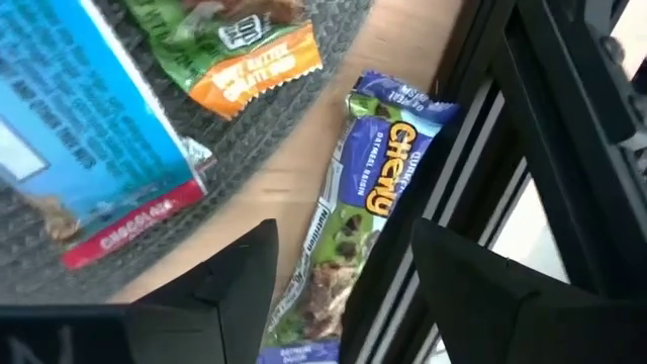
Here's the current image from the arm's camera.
What's the depth of the point at (x=513, y=300) in this frame?
2.5 in
Which is closer to the camera if you compare the point at (x=553, y=135) and the point at (x=162, y=27)?
the point at (x=162, y=27)
Please tell me whether the point at (x=210, y=221) or the point at (x=470, y=309) is farther from the camera.
the point at (x=210, y=221)
What depth would a depth sensor at the camera report for the point at (x=612, y=276)?
3.7 in
Looking at this photo, what's the depth of the point at (x=141, y=223)?
3.7 in
I want to know how far the point at (x=470, y=309) is from the point at (x=553, y=135).
2.6 in
If you measured straight from the point at (x=513, y=300) to the point at (x=612, y=276) with a ruler, what would you get?
2.2 in
